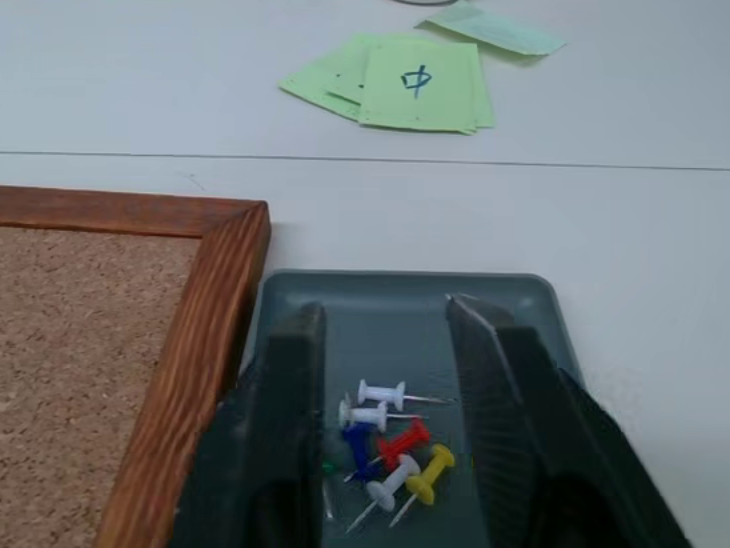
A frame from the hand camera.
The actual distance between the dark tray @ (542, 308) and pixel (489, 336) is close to 10.1 cm.
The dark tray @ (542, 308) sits 17.0 cm from the camera.
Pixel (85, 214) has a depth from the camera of 17.2 cm.
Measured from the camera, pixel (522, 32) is 31.5 cm away.
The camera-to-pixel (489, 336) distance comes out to 7.7 cm.
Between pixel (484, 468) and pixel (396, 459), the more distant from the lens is pixel (396, 459).
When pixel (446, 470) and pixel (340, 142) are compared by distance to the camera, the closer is pixel (446, 470).
